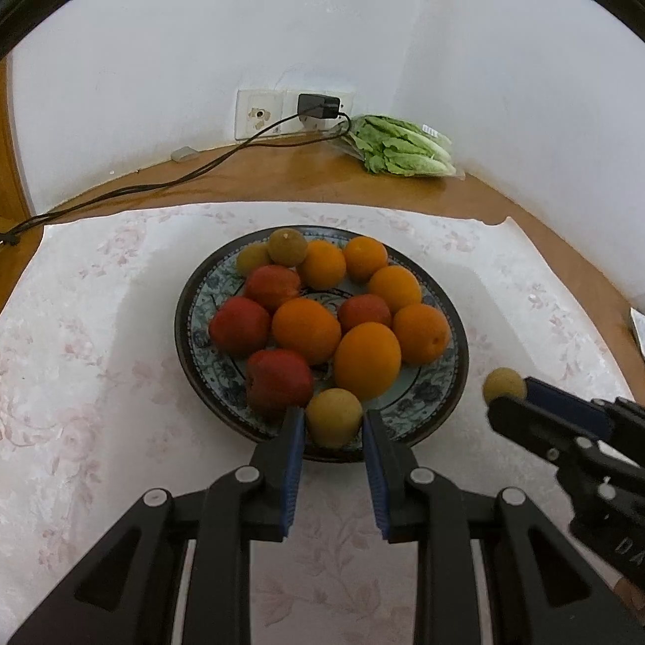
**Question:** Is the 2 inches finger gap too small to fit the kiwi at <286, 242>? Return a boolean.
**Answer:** false

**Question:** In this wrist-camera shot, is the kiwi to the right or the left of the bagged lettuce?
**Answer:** left

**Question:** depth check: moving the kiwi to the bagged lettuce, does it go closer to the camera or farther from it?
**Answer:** farther

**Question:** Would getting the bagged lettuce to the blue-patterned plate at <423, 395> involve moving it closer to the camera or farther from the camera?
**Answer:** closer

